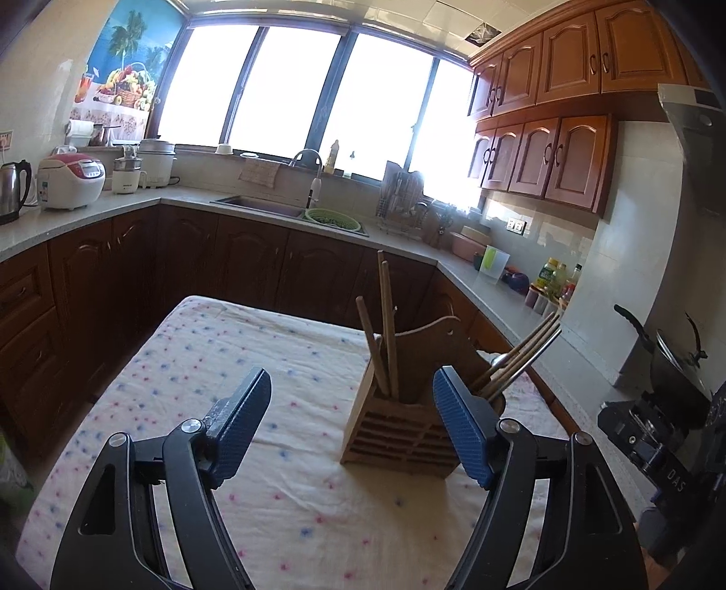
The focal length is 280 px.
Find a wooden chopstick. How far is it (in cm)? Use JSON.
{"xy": [379, 369], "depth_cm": 23.2}
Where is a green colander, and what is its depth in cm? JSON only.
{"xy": [318, 216], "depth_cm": 141.9}
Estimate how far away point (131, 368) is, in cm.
29.3
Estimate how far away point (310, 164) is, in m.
1.615
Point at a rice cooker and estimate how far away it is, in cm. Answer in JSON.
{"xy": [157, 154], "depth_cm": 120.2}
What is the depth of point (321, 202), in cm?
165.2
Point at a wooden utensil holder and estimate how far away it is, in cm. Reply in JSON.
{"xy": [386, 433], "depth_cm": 25.8}
